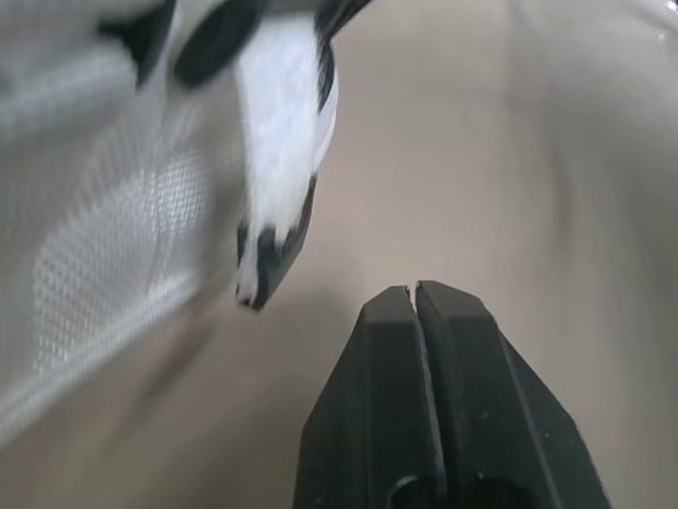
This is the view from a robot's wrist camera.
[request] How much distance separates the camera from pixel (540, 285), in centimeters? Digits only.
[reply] 13.7
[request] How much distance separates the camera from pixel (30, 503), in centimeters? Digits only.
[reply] 8.1
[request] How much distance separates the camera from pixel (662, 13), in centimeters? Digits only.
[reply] 31.1
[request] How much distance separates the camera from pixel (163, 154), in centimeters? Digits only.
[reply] 7.5
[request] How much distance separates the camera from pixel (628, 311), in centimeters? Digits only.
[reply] 14.0
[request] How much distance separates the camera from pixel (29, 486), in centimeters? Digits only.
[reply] 8.3
